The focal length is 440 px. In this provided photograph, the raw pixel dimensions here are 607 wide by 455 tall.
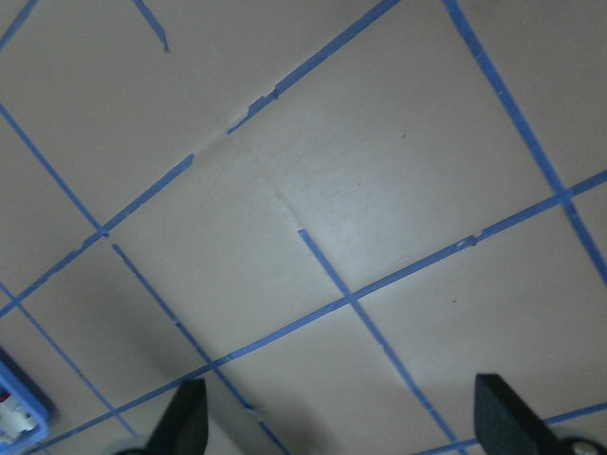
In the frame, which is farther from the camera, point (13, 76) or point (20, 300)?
point (20, 300)

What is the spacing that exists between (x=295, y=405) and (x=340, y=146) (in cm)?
37.2

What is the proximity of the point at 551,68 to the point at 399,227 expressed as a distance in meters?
0.200

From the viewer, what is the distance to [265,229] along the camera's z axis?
514 mm

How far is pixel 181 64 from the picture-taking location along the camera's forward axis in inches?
18.22

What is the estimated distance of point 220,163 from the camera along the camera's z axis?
495 millimetres

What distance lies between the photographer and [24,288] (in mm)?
664

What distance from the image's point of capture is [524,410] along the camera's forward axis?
11.9 centimetres

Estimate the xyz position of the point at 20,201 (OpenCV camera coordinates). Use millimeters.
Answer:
(-395, -32, 597)

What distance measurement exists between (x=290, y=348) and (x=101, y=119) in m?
0.364

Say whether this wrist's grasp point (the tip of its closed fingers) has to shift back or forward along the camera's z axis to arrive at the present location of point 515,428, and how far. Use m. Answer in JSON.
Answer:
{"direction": "back", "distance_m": 0.043}

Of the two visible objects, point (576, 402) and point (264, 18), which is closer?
point (264, 18)

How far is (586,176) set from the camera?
0.404m

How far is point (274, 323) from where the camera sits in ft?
1.851

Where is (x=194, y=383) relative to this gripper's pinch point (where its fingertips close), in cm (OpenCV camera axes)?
(-4.7, -0.9, -2.0)

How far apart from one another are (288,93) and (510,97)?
20.9cm

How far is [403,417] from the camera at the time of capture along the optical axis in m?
0.570

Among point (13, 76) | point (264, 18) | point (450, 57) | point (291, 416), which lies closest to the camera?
point (450, 57)

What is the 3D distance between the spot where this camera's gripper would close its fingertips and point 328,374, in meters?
0.437

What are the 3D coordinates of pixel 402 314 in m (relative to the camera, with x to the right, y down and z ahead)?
(0.109, 0.104, 0.510)

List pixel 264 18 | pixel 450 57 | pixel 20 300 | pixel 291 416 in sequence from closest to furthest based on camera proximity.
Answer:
pixel 450 57, pixel 264 18, pixel 291 416, pixel 20 300

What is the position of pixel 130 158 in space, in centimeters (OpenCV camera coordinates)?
(-21.4, -7.9, 52.4)

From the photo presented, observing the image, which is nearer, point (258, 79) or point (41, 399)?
point (258, 79)

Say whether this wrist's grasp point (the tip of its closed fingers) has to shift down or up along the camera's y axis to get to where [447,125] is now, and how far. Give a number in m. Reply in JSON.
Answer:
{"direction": "up", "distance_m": 0.155}

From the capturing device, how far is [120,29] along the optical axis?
18.34 inches

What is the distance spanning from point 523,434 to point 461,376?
0.448m

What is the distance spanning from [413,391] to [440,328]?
4.07 inches
